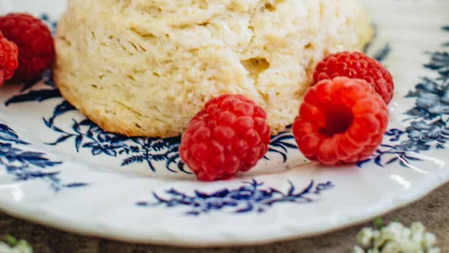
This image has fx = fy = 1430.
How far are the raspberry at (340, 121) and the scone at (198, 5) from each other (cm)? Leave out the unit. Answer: 4.2
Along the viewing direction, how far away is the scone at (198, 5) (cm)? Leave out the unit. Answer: 32.7
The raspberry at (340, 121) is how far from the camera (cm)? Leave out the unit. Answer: 31.6
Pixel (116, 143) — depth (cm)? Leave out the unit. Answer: 32.6
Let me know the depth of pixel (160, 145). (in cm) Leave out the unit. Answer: 32.7
